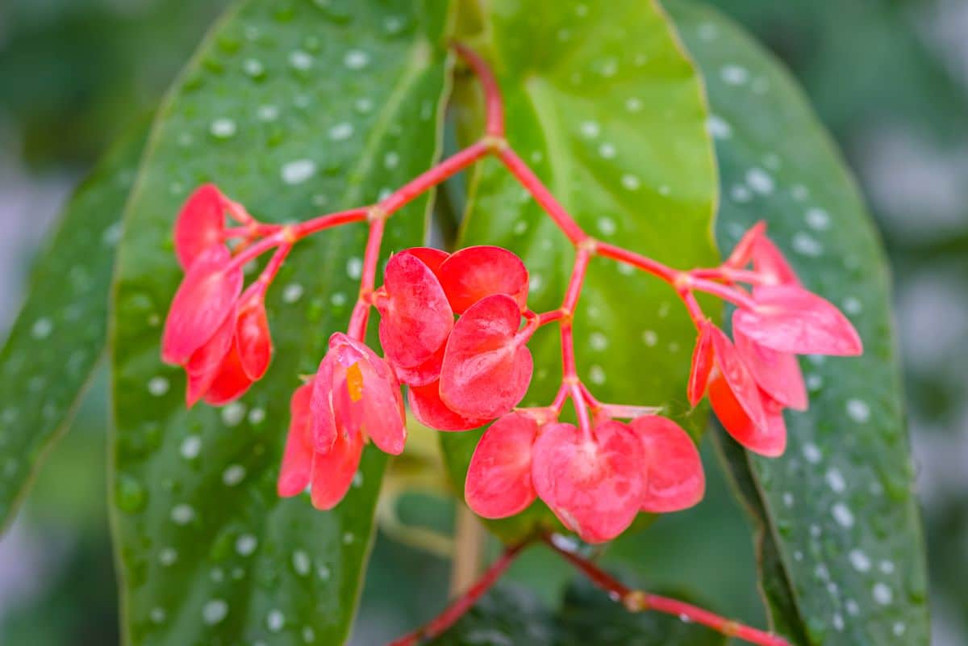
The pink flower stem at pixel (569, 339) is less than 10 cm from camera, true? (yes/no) No
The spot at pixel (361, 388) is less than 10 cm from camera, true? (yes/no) No
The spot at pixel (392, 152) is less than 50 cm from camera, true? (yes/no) Yes
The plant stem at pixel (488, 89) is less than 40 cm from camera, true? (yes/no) Yes
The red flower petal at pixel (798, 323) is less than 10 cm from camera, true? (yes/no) No
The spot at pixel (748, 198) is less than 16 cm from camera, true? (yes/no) No
